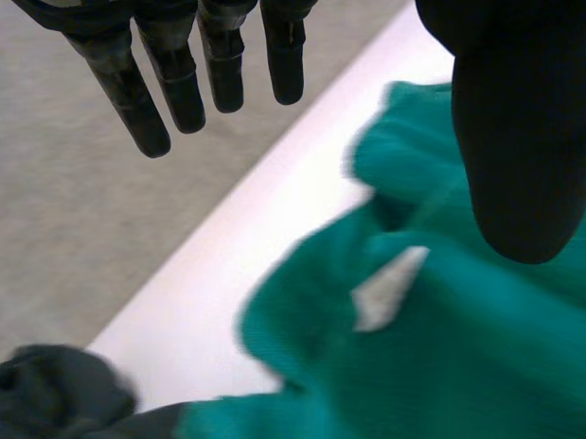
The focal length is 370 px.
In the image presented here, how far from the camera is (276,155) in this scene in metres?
0.70

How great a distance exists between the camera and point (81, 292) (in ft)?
2.12

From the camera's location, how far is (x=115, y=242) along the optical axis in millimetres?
658

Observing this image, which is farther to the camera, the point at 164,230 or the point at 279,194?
the point at 164,230

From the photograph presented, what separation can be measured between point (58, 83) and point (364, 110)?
18.93 inches

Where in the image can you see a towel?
[462,373]

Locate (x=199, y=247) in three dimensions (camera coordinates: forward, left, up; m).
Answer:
(0.641, 0.162, -0.048)

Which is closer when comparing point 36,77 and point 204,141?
point 36,77

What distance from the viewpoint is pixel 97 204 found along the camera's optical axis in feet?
2.08

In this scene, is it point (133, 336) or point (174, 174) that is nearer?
point (133, 336)

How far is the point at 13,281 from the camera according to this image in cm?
59.9

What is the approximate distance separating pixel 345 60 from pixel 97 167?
540 mm

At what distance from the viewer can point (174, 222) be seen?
69.8 centimetres

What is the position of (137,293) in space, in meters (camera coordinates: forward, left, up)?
(0.681, 0.286, -0.137)

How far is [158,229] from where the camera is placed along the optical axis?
2.254 ft

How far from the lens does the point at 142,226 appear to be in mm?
674

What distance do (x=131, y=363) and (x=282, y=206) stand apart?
1.001 feet

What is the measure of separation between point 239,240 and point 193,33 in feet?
1.29
